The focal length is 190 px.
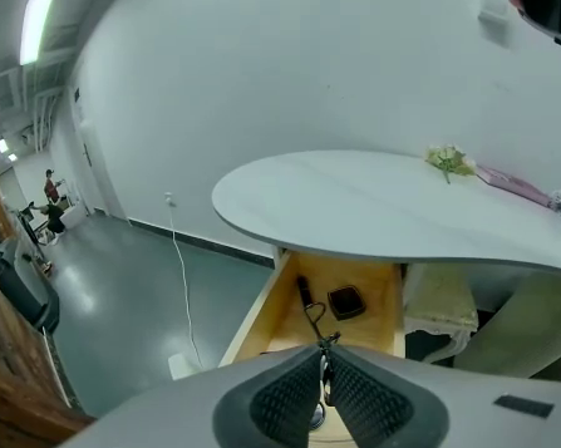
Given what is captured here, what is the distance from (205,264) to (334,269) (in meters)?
1.218

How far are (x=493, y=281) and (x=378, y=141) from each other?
78.5 centimetres

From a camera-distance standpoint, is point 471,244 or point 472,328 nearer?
point 471,244

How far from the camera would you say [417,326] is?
0.406m

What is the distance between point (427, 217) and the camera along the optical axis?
19.8 cm

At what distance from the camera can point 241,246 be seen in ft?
4.104

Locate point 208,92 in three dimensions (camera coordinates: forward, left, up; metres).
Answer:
(0.834, 0.357, 0.630)

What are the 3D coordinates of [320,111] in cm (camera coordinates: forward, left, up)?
(65.0, -13.2, 42.0)

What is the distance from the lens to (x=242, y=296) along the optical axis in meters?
1.087

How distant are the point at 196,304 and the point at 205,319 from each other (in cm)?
13.7

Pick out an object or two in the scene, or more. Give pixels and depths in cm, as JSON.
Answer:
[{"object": "dark stick", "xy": [304, 290], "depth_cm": 38.5}, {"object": "small black square case", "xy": [345, 303], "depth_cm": 34.0}]

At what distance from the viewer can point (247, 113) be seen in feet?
2.608

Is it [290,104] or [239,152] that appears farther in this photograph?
[239,152]

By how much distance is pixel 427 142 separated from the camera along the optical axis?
50.6cm

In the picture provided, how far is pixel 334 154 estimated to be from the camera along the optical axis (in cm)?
54.2

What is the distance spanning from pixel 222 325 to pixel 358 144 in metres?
1.070

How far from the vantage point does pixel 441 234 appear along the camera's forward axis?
164mm

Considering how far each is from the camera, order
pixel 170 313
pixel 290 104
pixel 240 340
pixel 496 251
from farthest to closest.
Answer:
1. pixel 170 313
2. pixel 290 104
3. pixel 240 340
4. pixel 496 251
